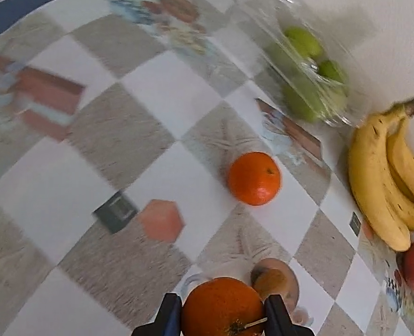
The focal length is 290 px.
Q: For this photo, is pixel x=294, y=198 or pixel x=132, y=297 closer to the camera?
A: pixel x=132, y=297
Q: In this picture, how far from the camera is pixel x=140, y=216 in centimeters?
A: 18.3
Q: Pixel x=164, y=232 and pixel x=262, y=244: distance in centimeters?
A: 8.0
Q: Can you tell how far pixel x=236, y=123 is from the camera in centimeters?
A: 24.8
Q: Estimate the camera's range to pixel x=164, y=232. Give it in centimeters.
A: 18.6
